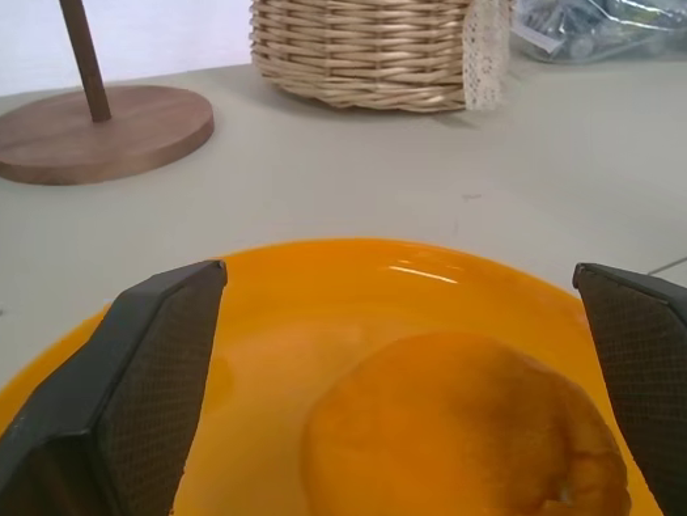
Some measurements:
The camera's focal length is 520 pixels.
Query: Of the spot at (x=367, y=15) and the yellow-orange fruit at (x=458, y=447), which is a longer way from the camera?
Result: The spot at (x=367, y=15)
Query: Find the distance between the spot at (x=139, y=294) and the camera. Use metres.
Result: 0.079 m
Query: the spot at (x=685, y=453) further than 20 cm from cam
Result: No
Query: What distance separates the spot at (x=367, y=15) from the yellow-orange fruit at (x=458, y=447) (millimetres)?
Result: 282 mm
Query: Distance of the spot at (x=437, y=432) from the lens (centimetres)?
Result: 10.6 cm
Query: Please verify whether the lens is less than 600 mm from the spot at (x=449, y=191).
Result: Yes
